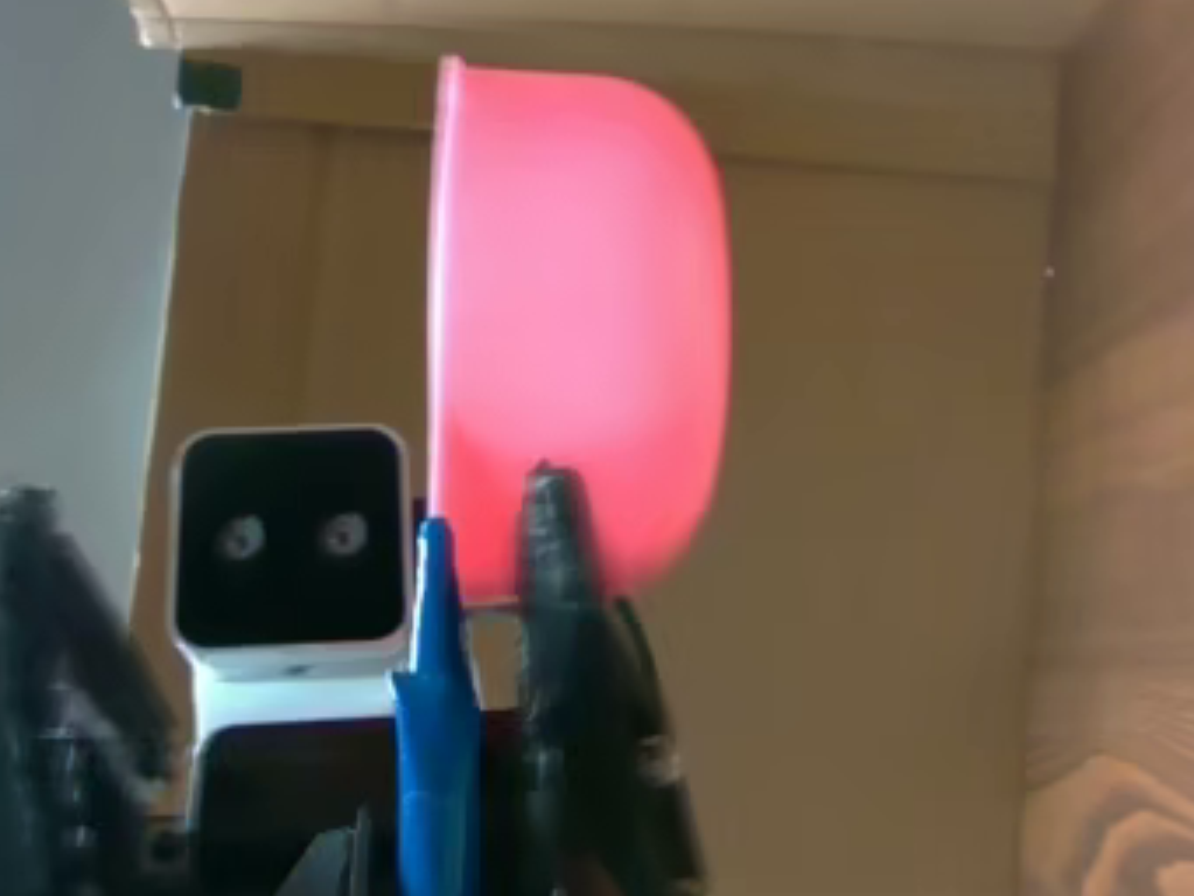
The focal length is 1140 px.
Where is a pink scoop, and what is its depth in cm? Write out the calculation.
Location: (579, 281)
Endpoints: (432, 332), (726, 332)
Size in the image = 726 - 432 = 294 px
Real size: about 3.7 cm
Depth = focal length * real size / size in the image = 1140 * 3.7 / 294 = 14.3 cm
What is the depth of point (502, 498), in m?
0.133
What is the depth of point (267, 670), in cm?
19.9
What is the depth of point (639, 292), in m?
0.138
